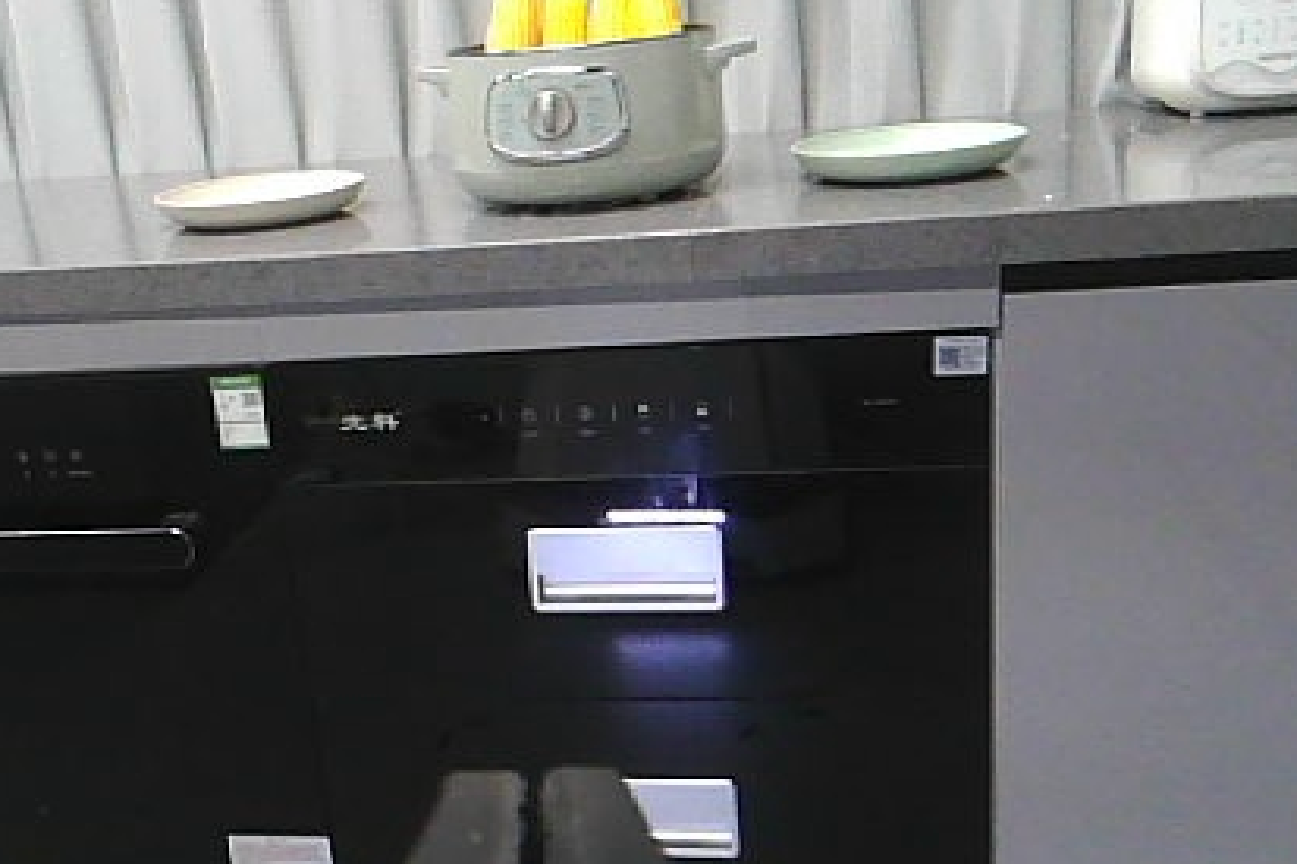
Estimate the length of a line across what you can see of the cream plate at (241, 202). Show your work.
Physical size ≈ 18.0 cm
Edges: (159, 210), (362, 191)
Apparent size = √((362 - 159)² + (210 - 191)²) = 204 px
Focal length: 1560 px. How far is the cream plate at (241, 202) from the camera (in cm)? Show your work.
Depth = focal length · physical size / apparent size = 1560 · 18.0 / 204 = 137.6 cm
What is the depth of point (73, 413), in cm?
133.5
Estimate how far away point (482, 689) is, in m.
1.358
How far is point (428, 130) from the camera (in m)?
1.844
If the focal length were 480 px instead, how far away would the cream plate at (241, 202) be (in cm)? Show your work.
Depth = focal length · physical size / apparent size = 480 · 18.0 / 204 = 42.4 cm
